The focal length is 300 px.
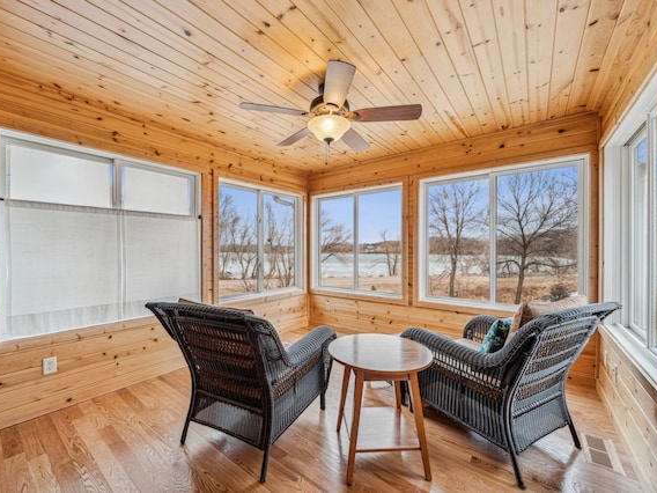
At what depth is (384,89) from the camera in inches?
91.2

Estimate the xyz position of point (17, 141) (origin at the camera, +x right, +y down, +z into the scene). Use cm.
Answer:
(-235, -79, 220)

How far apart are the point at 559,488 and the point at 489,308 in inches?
73.3

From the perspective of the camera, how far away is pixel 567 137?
9.65 ft

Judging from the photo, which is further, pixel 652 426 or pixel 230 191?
pixel 230 191

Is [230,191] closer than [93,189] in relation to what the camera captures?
No

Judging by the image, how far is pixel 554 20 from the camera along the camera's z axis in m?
1.65

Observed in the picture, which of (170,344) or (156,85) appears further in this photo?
(170,344)

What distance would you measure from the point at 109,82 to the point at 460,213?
11.8ft

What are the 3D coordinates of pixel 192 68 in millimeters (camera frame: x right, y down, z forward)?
(-929, -1209, 2030)

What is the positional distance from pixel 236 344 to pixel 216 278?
2.06 meters

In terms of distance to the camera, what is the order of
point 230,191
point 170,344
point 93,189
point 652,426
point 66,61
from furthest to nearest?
point 230,191, point 170,344, point 93,189, point 66,61, point 652,426

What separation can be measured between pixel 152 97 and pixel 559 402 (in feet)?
12.0

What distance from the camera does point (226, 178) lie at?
12.0 feet

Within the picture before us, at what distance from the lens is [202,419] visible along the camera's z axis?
1.87 metres

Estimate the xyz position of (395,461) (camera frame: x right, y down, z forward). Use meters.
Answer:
(0.39, 1.27, 1.81)

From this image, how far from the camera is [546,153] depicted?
3.05 meters

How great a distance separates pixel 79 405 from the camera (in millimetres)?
2387

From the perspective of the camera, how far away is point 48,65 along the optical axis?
196 centimetres

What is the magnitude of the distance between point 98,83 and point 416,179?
10.7 feet

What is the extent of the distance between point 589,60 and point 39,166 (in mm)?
4002

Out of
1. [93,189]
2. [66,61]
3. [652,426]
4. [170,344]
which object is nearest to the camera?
[652,426]

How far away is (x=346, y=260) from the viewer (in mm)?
4638
